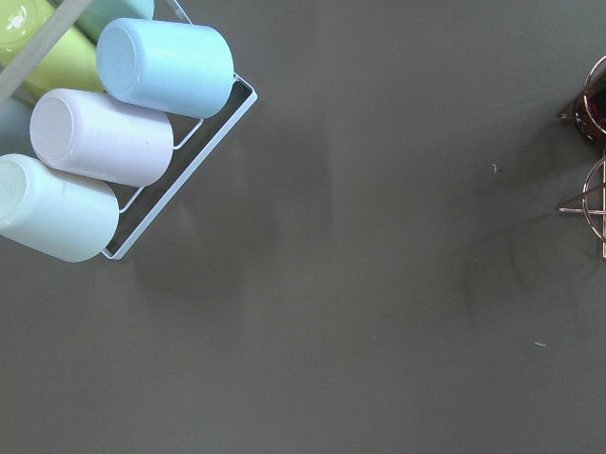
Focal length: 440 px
| lens-to-spot at (x=200, y=65) distance | 34.3 centimetres. |
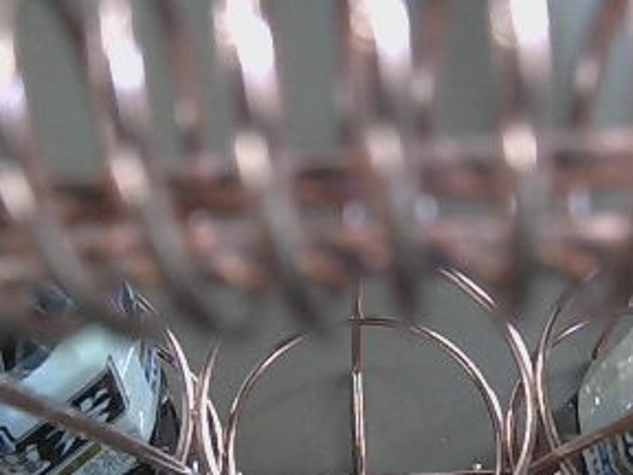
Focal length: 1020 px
| lens-to-spot at (x=110, y=38) distance | 11.5 centimetres. |
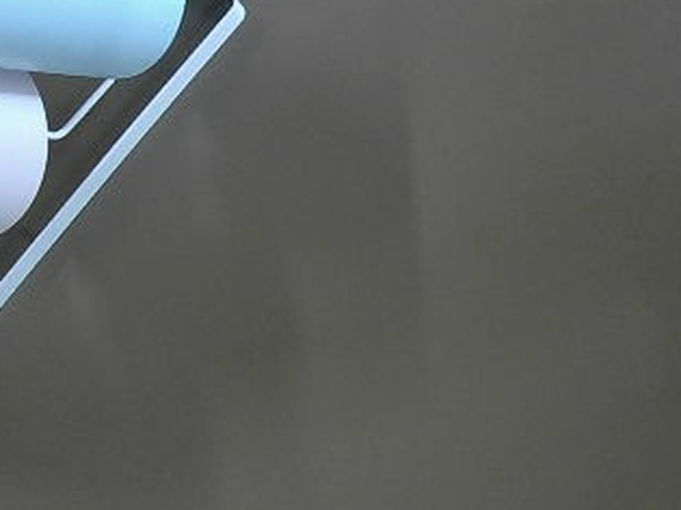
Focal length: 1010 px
| lens-to-spot at (x=619, y=323) distance | 40.9 centimetres. |
